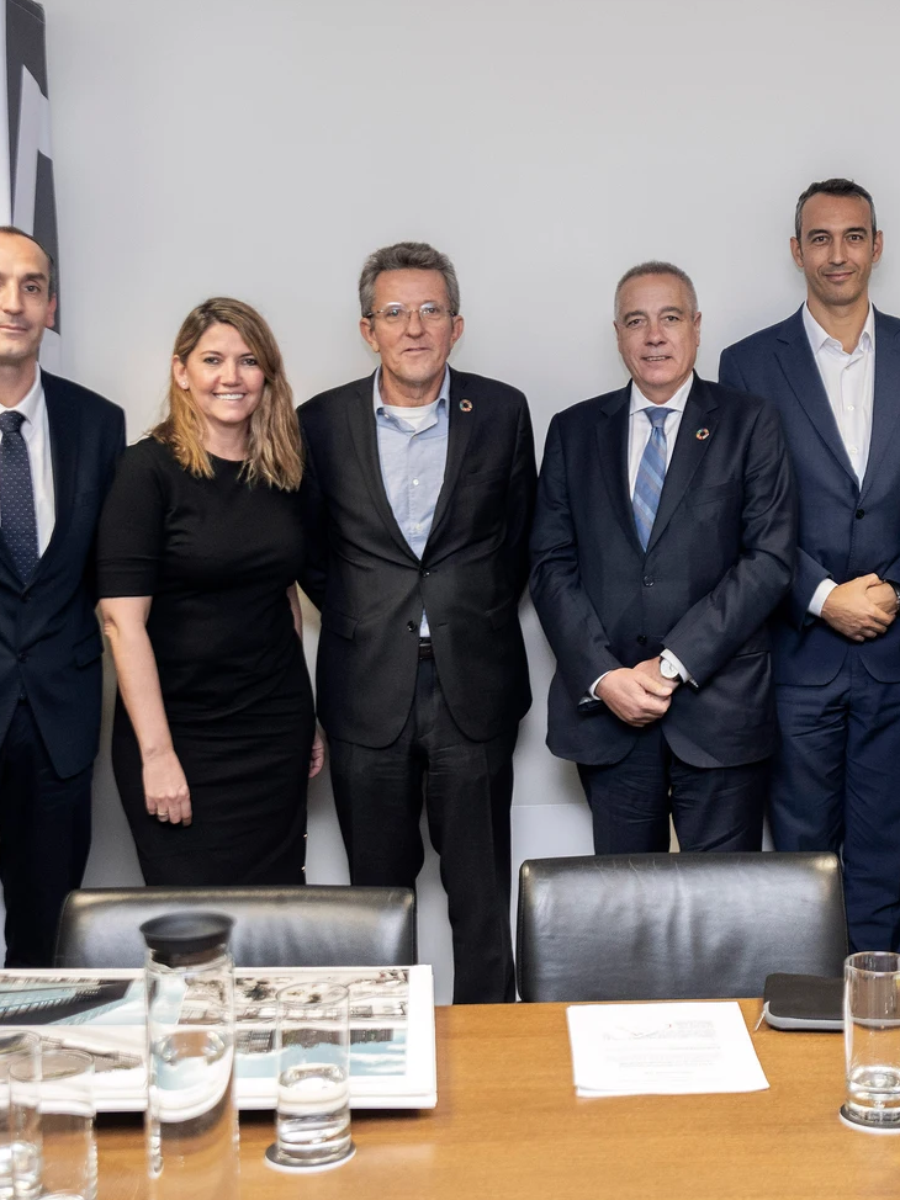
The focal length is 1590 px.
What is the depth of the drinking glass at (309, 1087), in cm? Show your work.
Opposite edges: (309, 982), (309, 1170)
Actual size ≈ 19.9 cm
Apparent size = 1170 − 982 = 188 px
Distance = focal length × actual size ÷ apparent size = 1590 × 19.9 ÷ 188 = 168.3 cm
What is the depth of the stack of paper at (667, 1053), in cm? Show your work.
Opposite edges: (570, 1051), (753, 1046)
Actual size ≈ 23.0 cm
Apparent size = √((753 − 570)² + (1051 − 1046)²) = 183 px
Distance = focal length × actual size ÷ apparent size = 1590 × 23.0 ÷ 183 = 199.8 cm
